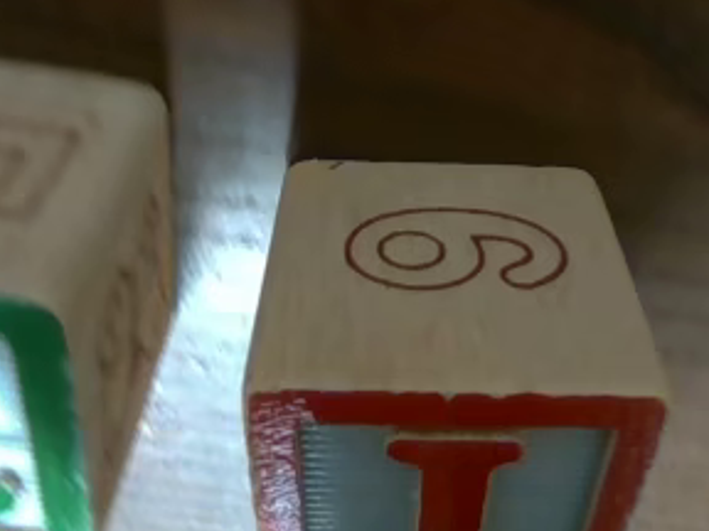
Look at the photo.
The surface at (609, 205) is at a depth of 8 cm.
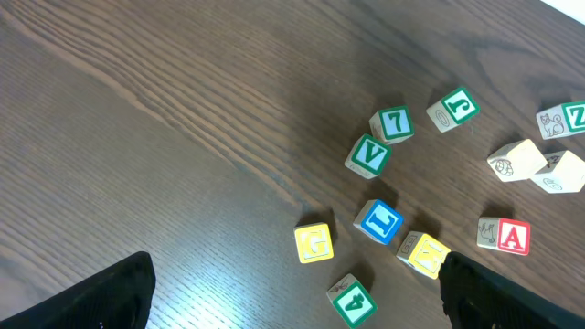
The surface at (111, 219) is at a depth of 29 cm.
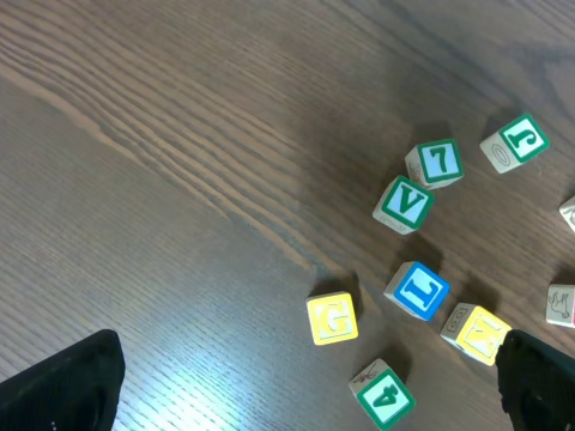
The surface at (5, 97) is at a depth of 32 cm.
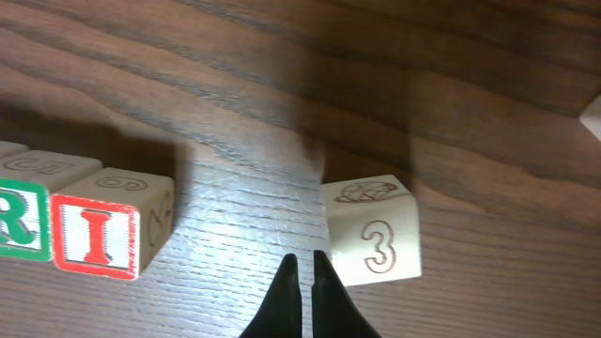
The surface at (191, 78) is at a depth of 12 cm.
